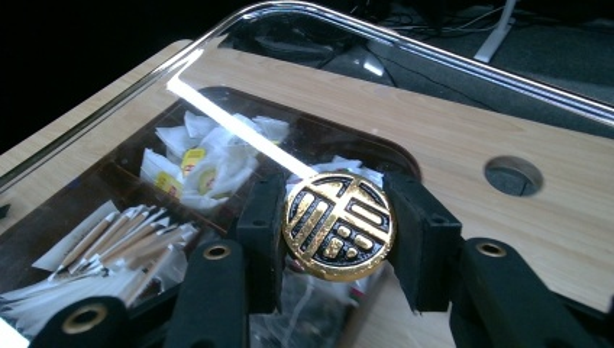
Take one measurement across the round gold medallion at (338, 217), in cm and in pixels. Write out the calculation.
Actual size ≈ 3.1 cm
Opposite edges: (338, 173), (338, 280)
Size in the image = 280 − 173 = 107 px
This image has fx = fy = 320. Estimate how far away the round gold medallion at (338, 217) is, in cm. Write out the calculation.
Depth = focal length × actual size ÷ size in the image = 320 × 3.1 ÷ 107 = 9.3 cm
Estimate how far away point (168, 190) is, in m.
0.276
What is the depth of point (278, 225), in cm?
8.1
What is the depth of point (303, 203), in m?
0.092
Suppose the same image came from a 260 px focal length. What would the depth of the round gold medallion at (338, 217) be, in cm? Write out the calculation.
Depth = focal length × actual size ÷ size in the image = 260 × 3.1 ÷ 107 = 7.5 cm
